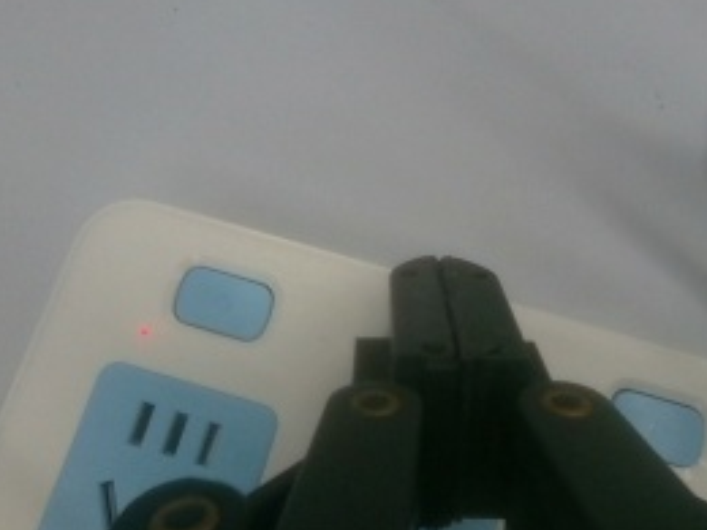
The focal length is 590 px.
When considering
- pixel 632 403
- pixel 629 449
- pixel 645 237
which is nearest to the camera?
pixel 629 449

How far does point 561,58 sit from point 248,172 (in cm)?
9.0

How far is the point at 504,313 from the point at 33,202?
122 millimetres

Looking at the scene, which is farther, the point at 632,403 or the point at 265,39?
the point at 265,39

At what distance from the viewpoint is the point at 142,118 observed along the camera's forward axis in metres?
0.155

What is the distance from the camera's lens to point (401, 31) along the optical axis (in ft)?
0.529

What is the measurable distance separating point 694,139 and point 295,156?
0.106m

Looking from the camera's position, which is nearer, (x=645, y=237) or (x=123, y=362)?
(x=123, y=362)

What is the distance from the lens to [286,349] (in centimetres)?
11.1

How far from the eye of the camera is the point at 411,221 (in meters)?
0.148

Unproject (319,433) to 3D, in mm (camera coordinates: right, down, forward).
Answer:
(-4, 19, 66)

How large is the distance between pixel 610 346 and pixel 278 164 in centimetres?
9.0

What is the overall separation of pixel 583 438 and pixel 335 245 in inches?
3.64

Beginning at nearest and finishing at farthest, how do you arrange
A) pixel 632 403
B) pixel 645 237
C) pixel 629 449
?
pixel 629 449 < pixel 632 403 < pixel 645 237

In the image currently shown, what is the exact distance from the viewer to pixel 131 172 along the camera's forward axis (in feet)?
0.498

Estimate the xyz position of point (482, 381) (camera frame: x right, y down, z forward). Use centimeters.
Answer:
(1.7, 1.5, 7.6)

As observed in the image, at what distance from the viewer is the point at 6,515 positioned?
0.344ft

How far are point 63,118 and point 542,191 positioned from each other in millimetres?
124

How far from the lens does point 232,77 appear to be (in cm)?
15.8

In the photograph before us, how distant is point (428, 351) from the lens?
7.8 cm

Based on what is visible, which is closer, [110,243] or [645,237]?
[110,243]

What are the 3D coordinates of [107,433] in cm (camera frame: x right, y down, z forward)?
(-4.4, 3.0, 10.8)

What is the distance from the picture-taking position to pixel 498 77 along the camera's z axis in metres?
0.158
